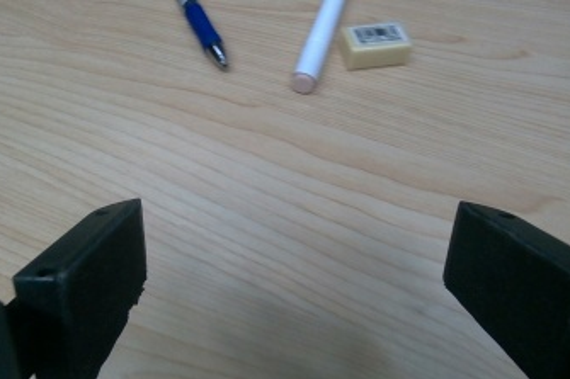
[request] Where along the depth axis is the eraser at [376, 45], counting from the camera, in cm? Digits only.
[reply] 18.7
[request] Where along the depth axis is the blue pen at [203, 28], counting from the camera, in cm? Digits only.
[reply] 20.4
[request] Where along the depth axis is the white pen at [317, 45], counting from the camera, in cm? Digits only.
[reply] 19.1
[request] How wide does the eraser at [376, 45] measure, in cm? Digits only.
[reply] 2.4
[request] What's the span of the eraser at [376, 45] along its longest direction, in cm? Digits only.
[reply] 3.6
